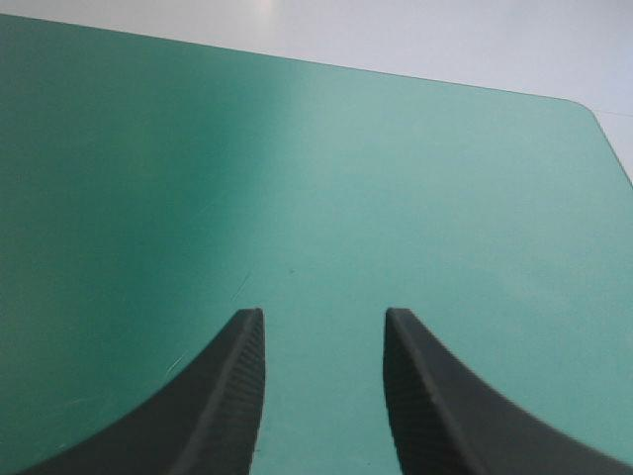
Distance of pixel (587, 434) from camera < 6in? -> No
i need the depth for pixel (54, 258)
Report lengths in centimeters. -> Estimated at 37.4cm.
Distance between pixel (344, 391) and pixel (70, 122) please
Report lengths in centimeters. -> It comes to 39.1cm.
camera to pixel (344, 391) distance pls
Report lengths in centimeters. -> The camera is 32.1cm from pixel (344, 391).
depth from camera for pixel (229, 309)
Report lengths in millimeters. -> 358mm from the camera.
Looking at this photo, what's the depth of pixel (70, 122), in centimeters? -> 50.8cm from the camera.
